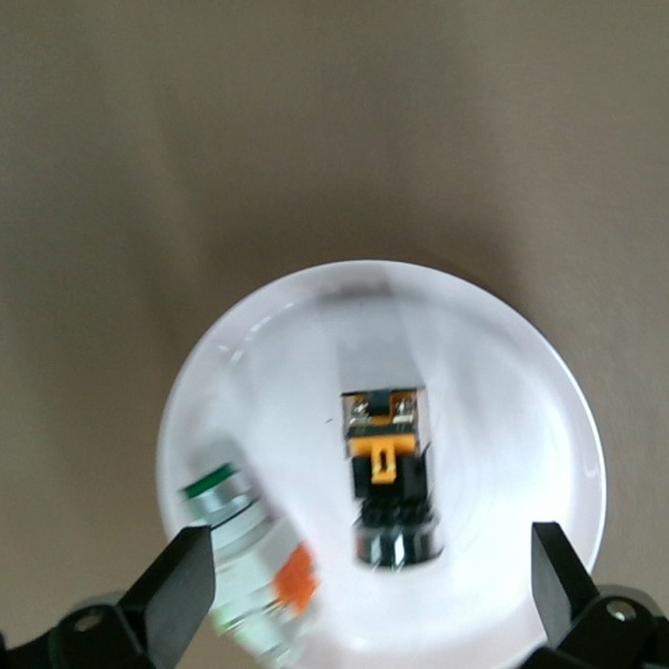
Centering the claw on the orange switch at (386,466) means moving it 0.4 cm to the right and 0.8 cm up.
